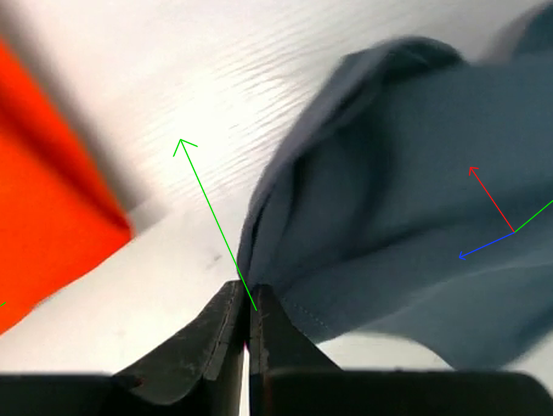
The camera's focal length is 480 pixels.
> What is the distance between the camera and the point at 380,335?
The depth is 31.8 cm.
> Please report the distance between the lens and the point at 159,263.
About 32.1 cm from the camera.
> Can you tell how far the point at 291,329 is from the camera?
Roughly 10.1 cm.
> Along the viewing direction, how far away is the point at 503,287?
Close to 29.4 cm.
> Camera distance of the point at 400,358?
I'd estimate 32.2 cm.
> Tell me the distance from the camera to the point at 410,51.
Around 25.1 cm.
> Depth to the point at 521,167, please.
Estimated at 24.8 cm.
